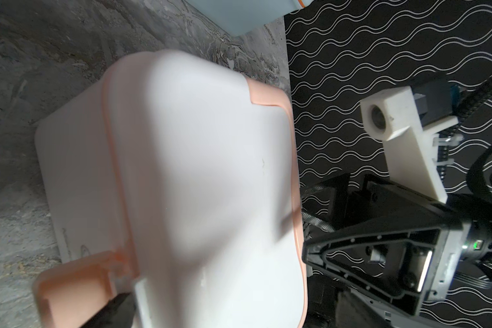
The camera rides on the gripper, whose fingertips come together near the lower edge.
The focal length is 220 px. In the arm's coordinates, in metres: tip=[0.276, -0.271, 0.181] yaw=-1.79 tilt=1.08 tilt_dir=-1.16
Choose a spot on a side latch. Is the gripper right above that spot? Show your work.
Side latch: at (144, 309)
Going straight down, the gripper lands at: (207, 297)
Error right in the image ≈ -0.021 m
Error up in the image ≈ -0.002 m
Image right, in the arm's axes = (cos(yaw), sin(yaw)) = (cos(-1.79), sin(-1.79)) = (-0.217, -0.976)
Image up, in the arm's axes = (-sin(yaw), cos(yaw)) = (0.976, -0.217)
Move = error right × image right + error up × image up = -0.021 × (-0.217, -0.976) + (-0.002) × (0.976, -0.217) = (0.003, 0.021) m
New position = tip + move = (0.276, -0.271) + (0.003, 0.021) = (0.279, -0.250) m
Distance to move = √(0.003² + 0.021²) = 0.021 m
Lined up (within 0.02 m)? 0.021 ≥ 0.02, so no
